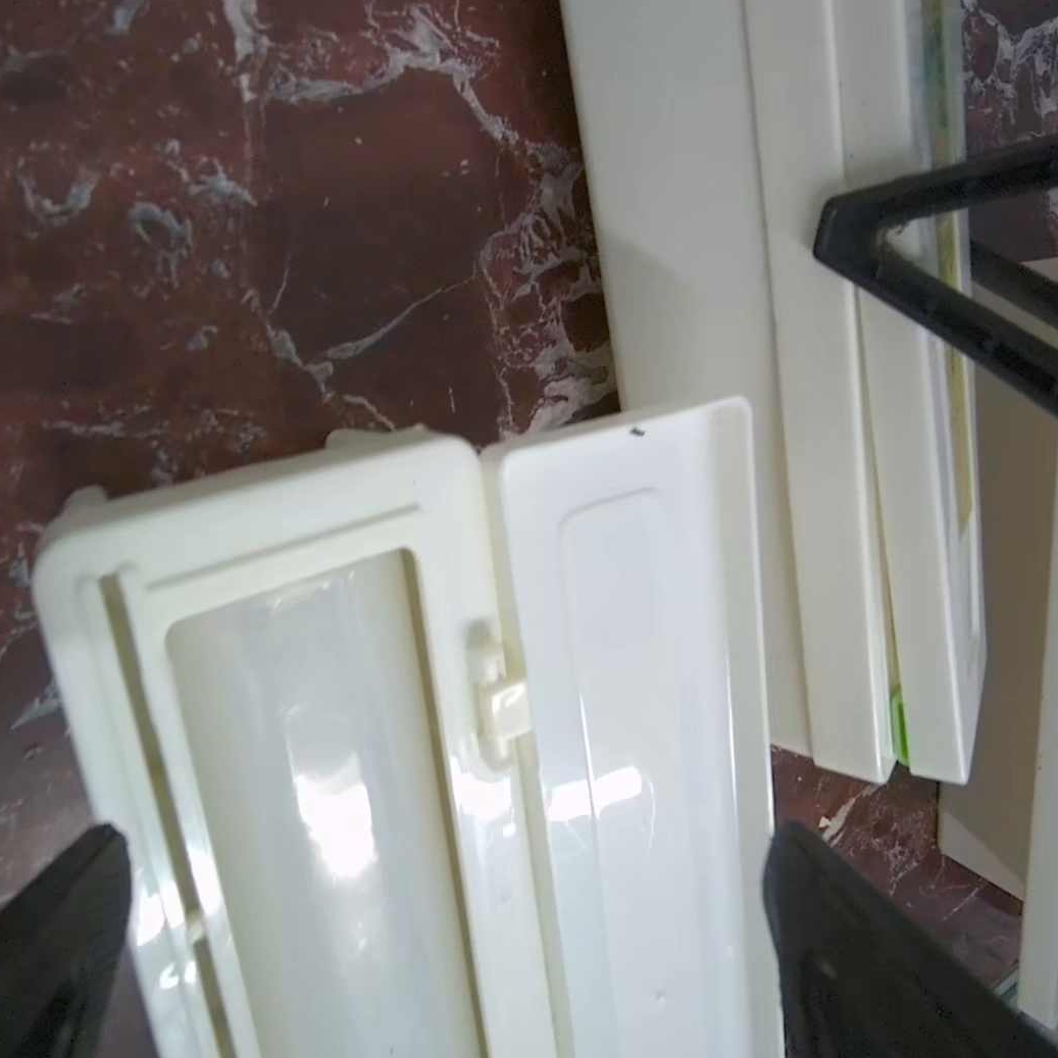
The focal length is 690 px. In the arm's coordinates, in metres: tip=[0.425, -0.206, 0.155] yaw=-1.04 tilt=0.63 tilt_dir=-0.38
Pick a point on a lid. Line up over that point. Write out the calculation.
Lid: pixel (299, 700)
Going straight down, the gripper lands at: (290, 673)
Error right in the image ≈ 0.003 m
Error up in the image ≈ -0.007 m
Image right, in the arm's axes = (cos(yaw), sin(yaw)) = (cos(-1.04), sin(-1.04)) = (0.506, -0.862)
Image up, in the arm's axes = (-sin(yaw), cos(yaw)) = (0.862, 0.506)
Move = error right × image right + error up × image up = 0.003 × (0.506, -0.862) + (-0.007) × (0.862, 0.506) = (-0.005, -0.006) m
New position = tip + move = (0.425, -0.206) + (-0.005, -0.006) = (0.420, -0.212) m
Distance to move = √((-0.005)² + (-0.006)²) = 0.008 m
Lined up to begin with (within 0.02 m)? 0.008 < 0.02, so yes
